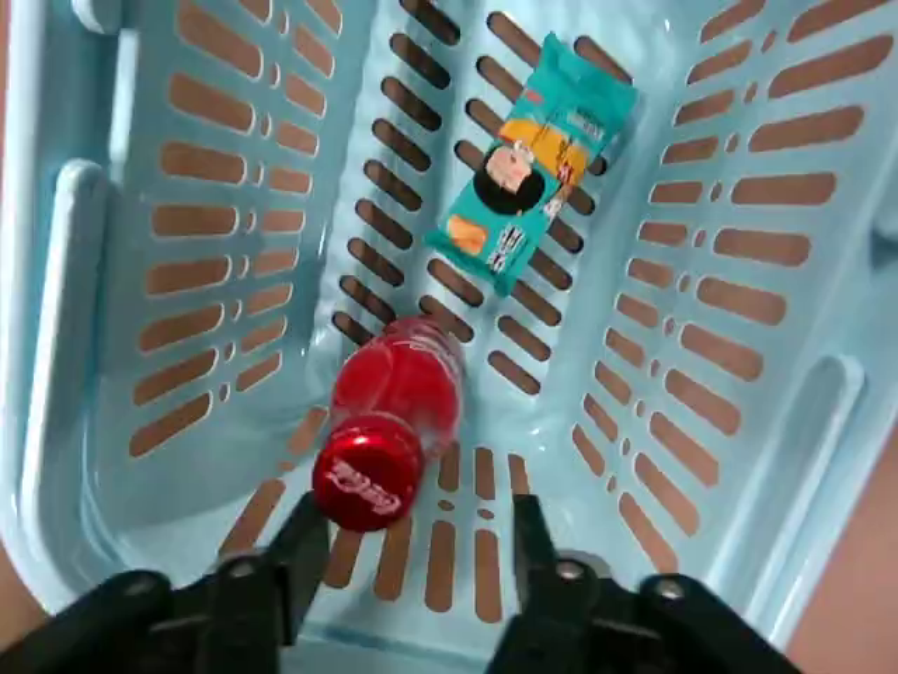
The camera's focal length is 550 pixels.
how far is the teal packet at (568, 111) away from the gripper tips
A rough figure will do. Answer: about 20cm
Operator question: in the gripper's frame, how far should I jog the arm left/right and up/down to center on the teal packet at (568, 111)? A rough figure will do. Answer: right: 6cm and up: 15cm
